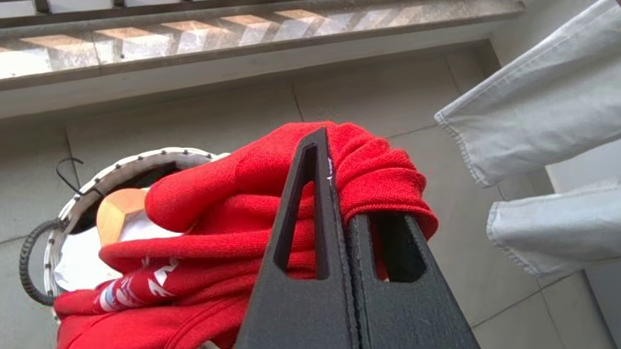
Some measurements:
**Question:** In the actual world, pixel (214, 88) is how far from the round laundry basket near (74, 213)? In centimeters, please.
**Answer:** Around 56.0 cm.

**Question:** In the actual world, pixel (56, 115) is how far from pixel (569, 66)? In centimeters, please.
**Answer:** Around 103.8 cm.

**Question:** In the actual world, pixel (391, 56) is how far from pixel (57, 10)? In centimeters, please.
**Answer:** Around 99.1 cm.

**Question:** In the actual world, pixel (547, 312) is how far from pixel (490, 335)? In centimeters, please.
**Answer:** Around 25.8 cm.

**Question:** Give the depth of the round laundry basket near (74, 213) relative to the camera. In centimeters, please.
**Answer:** It's 75.0 cm away.

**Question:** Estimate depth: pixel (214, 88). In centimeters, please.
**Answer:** That's 120.7 cm.

